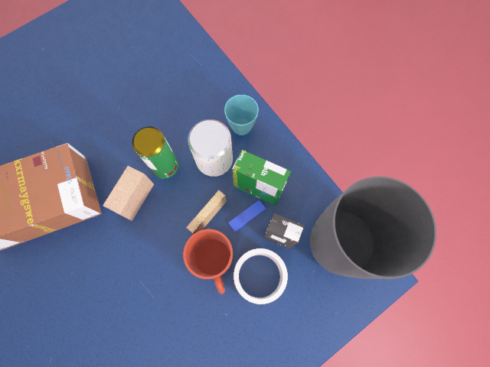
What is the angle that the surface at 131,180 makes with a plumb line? 90°.
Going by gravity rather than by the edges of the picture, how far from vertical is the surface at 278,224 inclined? 90°.
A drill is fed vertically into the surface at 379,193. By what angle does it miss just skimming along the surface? 1°.
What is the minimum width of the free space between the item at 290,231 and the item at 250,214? 27 millimeters.
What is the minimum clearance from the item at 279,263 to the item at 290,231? 21 millimeters.
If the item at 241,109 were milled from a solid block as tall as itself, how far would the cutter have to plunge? 71 millimeters.
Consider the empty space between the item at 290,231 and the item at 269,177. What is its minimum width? 38 millimeters.
